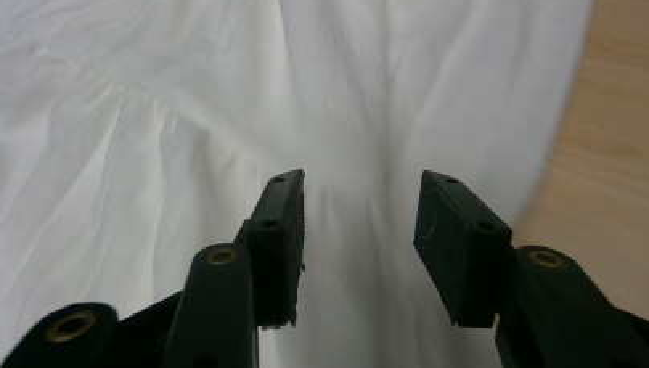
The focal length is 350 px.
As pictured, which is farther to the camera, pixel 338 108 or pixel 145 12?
pixel 145 12

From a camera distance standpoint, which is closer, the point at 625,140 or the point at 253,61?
the point at 625,140

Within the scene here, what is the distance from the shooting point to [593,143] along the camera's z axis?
0.161 m

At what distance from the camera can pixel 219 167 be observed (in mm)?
186

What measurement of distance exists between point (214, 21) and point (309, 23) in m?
0.069

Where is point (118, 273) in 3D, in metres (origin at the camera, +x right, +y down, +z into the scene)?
(-0.099, 0.043, 0.167)

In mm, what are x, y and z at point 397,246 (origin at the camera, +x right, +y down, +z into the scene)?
(33, 28, 156)

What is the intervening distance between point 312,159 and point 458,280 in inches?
4.48

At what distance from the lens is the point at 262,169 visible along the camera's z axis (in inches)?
7.23

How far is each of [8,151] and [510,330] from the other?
0.888ft

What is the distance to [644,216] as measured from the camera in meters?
0.144

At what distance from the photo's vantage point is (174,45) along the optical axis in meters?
0.237

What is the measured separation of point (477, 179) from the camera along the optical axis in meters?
0.161

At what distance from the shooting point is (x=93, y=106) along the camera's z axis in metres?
0.218

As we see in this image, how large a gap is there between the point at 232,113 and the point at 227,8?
0.323 ft

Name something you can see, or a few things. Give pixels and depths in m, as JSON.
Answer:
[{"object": "cloth", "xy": [148, 153], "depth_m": 0.195}]

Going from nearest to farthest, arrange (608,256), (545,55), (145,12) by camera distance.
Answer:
1. (608,256)
2. (545,55)
3. (145,12)

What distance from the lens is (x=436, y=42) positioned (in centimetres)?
20.5
